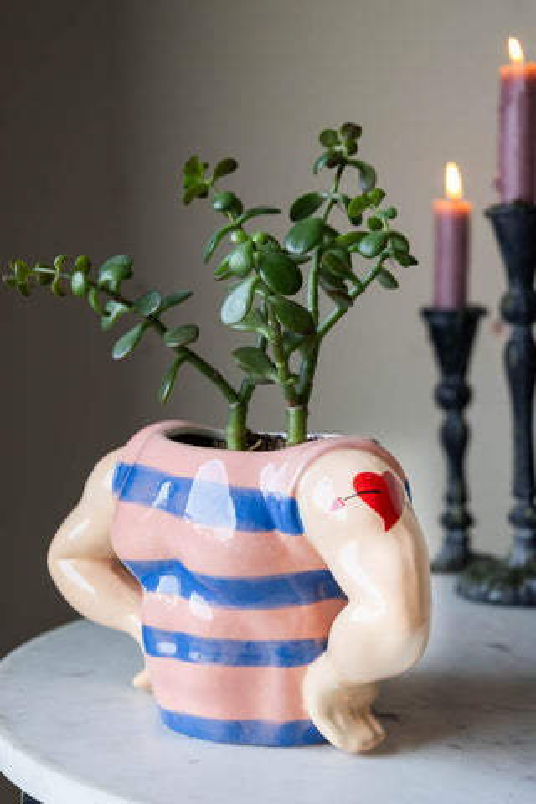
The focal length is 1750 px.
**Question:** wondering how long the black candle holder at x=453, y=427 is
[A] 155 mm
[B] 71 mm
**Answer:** A

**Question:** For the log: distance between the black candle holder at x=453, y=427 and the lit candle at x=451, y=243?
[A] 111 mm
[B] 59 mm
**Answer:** A

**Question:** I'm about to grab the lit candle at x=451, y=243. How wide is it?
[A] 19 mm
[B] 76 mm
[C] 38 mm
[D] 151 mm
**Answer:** A

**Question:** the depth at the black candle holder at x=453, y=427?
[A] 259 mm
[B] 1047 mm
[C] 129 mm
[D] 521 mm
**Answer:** B

